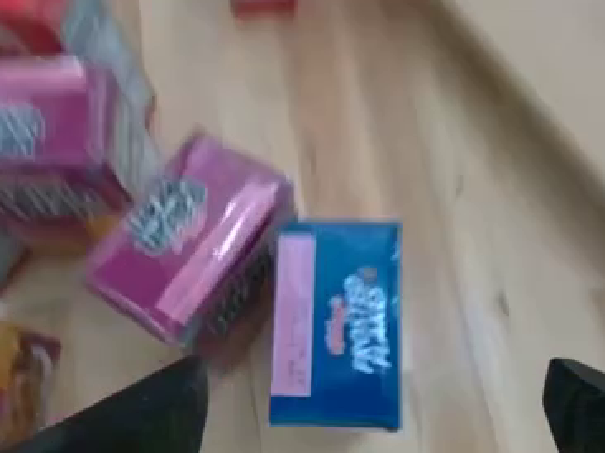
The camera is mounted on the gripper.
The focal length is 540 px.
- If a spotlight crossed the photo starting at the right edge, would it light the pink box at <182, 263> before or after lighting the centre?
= after
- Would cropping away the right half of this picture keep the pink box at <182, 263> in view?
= yes
